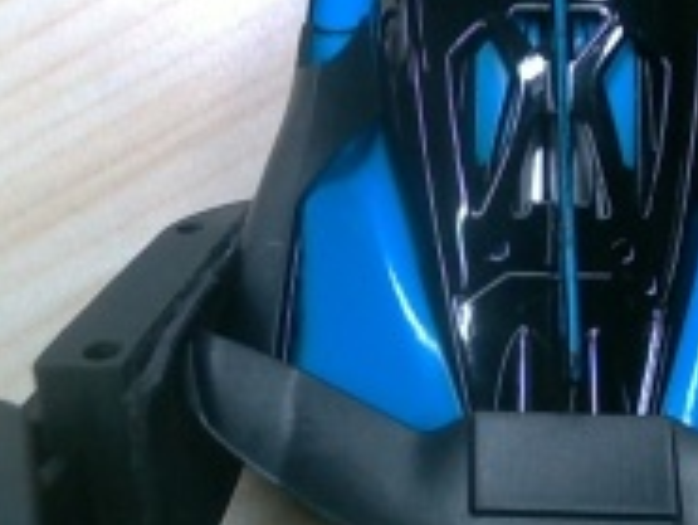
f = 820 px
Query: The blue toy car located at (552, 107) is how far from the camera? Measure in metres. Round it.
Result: 0.07 metres
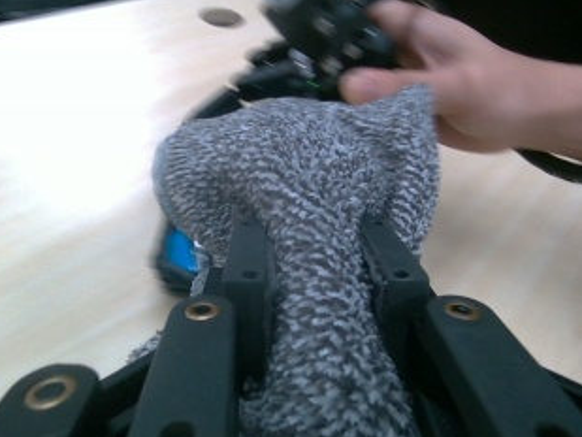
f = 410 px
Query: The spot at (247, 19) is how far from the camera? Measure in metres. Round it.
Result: 0.47 metres
